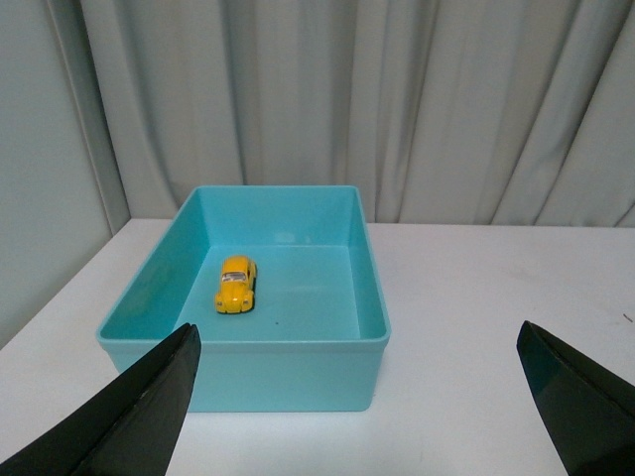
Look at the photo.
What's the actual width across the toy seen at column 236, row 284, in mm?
42 millimetres
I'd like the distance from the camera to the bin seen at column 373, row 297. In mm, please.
363 millimetres
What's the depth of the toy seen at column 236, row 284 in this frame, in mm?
476 millimetres
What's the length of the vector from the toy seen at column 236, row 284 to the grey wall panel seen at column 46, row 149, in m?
0.304 metres
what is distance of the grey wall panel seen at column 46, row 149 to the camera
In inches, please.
19.8 inches
